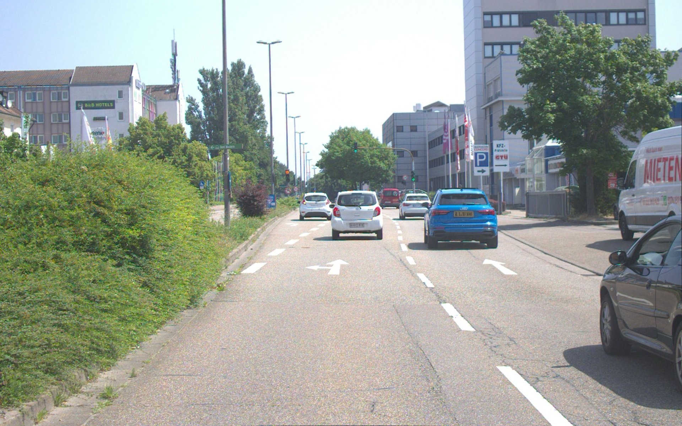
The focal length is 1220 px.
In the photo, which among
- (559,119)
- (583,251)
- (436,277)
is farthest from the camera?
(559,119)

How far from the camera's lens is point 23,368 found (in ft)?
26.8

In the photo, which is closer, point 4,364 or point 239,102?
point 4,364

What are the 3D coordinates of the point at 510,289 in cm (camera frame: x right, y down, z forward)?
(265, 124, 1883)

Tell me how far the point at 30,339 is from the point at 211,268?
8.25 meters

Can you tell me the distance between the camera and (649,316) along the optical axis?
10297 mm

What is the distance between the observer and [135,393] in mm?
9247

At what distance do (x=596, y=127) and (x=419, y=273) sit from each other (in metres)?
32.7

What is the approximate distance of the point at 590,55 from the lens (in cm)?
4759

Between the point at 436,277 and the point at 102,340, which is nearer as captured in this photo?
the point at 102,340

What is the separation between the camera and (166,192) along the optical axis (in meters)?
13.4

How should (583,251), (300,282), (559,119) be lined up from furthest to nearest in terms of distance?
(559,119), (583,251), (300,282)

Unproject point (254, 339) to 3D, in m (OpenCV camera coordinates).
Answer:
(-0.87, 1.34, 12.52)

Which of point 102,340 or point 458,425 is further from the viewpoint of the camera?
point 102,340

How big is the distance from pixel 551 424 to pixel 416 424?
90 centimetres

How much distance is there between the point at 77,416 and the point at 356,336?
16.5 ft

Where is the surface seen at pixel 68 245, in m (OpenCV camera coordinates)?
(-2.55, 0.34, 11.48)

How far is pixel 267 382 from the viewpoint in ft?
31.8

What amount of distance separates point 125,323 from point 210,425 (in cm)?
243

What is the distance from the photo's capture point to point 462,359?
11.2 m

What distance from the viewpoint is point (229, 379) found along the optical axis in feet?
32.2

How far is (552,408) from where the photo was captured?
8.53 m

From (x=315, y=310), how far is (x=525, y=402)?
680 cm
